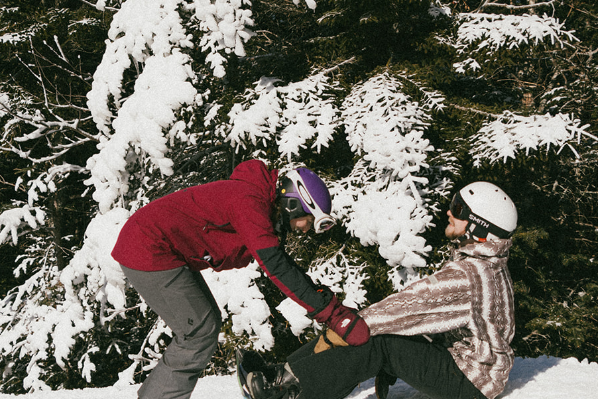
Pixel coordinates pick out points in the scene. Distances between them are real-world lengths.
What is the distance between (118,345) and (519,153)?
6.45m

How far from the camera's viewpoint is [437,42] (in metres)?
7.03

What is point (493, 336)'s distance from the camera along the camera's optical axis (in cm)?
356

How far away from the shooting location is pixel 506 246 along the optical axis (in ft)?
12.0

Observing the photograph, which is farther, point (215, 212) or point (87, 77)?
point (87, 77)

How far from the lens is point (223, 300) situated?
6.61 m

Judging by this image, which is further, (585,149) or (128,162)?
(585,149)

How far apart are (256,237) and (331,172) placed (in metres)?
4.08

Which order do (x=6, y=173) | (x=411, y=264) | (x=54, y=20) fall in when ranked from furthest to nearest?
(x=6, y=173), (x=54, y=20), (x=411, y=264)

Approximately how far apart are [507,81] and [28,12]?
8.08 metres

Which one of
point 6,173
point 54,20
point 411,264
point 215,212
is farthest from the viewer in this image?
point 6,173

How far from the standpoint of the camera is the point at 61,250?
10.2 metres

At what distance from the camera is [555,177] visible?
1098cm

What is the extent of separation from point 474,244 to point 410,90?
320 centimetres

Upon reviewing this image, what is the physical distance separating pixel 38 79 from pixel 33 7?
1.23m

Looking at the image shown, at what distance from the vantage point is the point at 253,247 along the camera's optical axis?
10.1ft

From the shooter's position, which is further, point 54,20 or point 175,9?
point 54,20

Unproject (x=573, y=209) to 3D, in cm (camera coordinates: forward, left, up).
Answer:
(1179, -501, -18)

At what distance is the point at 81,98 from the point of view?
10.6 m

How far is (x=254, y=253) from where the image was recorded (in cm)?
307

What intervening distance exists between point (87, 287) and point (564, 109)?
26.1 ft

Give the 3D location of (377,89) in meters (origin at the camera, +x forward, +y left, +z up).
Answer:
(6.26, -0.77, 1.08)

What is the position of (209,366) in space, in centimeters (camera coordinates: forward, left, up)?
(821, 110, -206)
